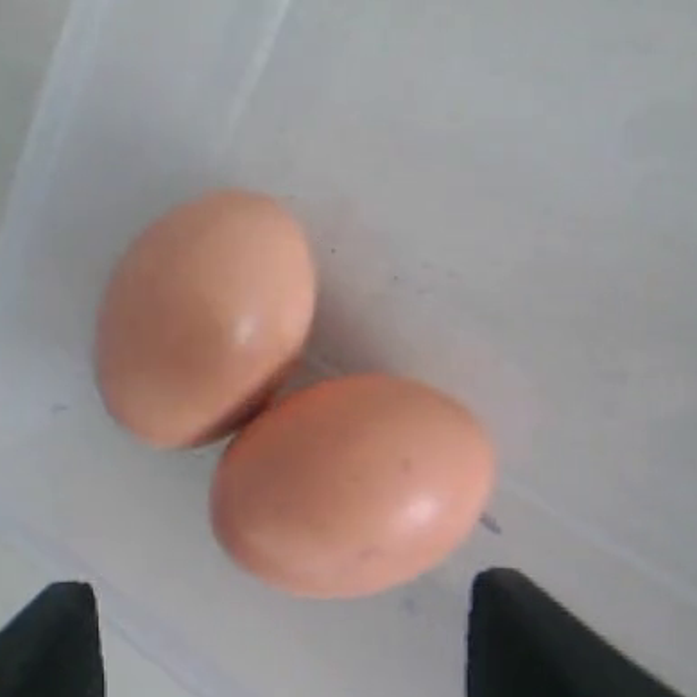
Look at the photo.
Operator: Tell me if the brown egg located at 355,484 is wider than 4 centimetres.
Robot: yes
